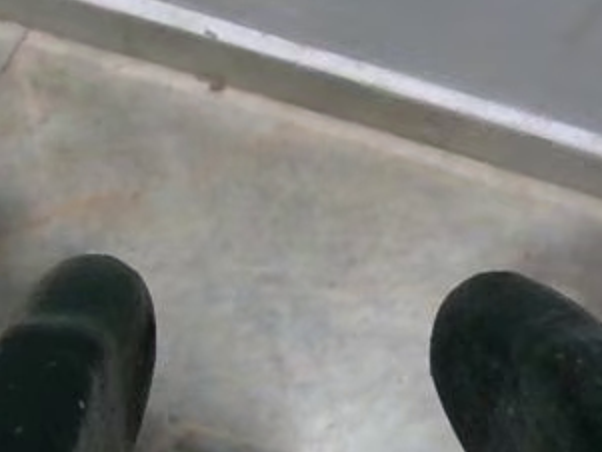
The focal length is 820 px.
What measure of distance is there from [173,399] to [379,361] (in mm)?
176

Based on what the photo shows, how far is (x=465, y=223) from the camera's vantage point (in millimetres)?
726

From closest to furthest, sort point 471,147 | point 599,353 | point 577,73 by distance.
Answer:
1. point 599,353
2. point 577,73
3. point 471,147

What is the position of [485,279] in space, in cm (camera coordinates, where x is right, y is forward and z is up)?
(2.2, 9.8, -0.6)

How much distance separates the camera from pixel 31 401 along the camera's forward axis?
6.4 centimetres

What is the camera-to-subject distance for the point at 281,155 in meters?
0.72

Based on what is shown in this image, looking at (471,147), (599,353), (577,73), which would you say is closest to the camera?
(599,353)

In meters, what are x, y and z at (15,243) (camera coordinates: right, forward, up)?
(-0.243, 0.678, -0.015)

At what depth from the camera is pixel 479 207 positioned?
731 mm

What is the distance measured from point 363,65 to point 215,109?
147 millimetres

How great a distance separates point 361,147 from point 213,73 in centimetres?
14.5

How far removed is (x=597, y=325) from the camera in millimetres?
82

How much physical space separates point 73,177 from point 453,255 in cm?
33.7

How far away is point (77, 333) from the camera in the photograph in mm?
73

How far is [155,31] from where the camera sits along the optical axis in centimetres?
66.0

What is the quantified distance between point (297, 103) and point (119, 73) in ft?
0.53

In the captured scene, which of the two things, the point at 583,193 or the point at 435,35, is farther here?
the point at 583,193

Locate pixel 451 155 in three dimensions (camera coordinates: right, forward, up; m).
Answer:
(0.132, 0.732, 0.062)

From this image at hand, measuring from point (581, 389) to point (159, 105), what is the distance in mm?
670

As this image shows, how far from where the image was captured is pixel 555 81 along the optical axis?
0.59 metres

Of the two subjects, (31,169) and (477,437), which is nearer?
(477,437)

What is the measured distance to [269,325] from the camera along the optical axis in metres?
0.69

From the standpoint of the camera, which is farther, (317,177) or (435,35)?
(317,177)
